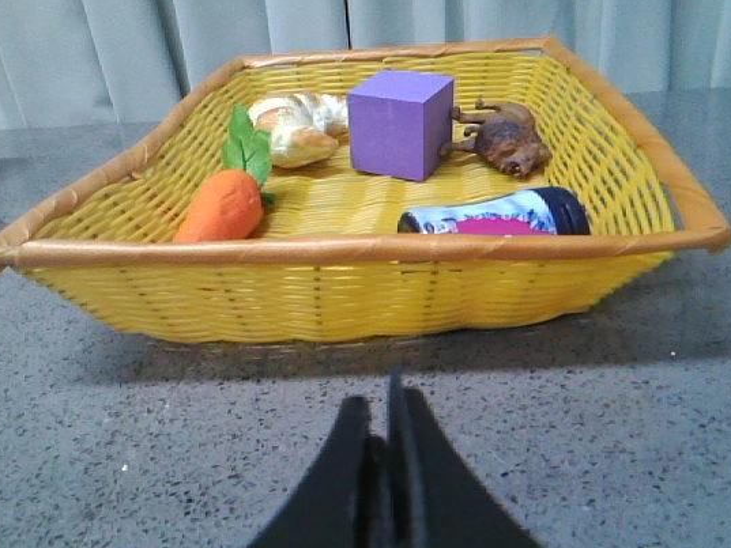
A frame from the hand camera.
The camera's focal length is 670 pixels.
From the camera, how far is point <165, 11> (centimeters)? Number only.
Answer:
74.0
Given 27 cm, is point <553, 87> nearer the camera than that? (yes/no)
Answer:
no
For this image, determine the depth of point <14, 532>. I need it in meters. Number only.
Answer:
0.224
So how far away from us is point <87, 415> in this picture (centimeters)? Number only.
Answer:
27.7
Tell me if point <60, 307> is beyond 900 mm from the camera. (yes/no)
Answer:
no
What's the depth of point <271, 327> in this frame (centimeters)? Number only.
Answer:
28.8
